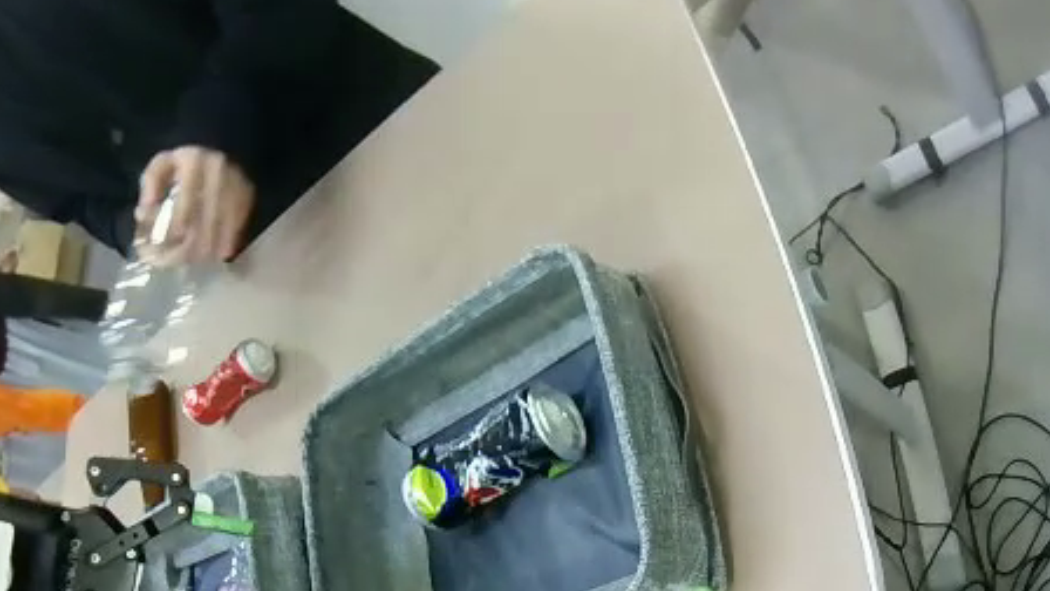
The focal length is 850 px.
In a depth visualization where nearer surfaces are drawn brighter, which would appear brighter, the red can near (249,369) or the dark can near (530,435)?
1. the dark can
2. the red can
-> 1
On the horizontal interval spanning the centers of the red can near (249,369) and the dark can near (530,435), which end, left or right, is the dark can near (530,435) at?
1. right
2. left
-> 1
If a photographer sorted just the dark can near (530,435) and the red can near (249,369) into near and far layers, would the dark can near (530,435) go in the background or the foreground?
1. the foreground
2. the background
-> 1
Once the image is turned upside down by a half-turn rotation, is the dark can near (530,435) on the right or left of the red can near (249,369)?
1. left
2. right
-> 1
